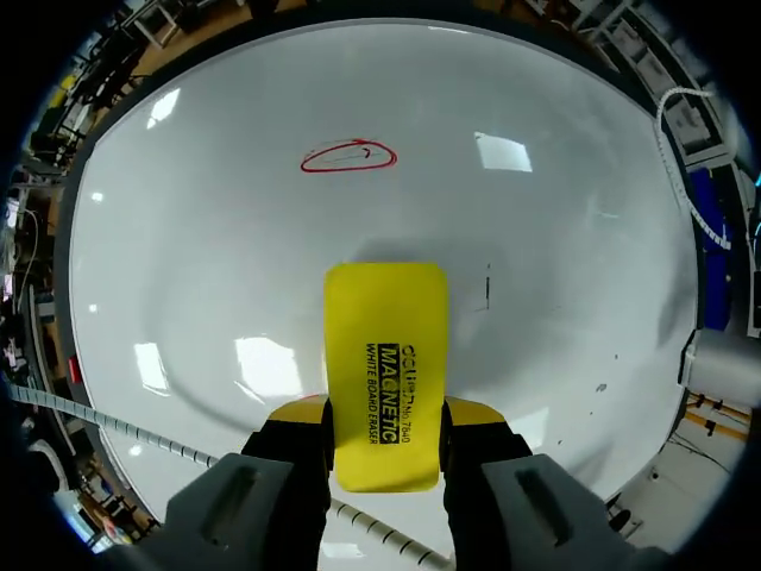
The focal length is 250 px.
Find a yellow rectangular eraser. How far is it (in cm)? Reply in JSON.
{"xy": [384, 308], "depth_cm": 9.1}
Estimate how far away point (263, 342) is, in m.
0.125
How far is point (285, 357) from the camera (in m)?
0.126
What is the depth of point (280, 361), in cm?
12.6
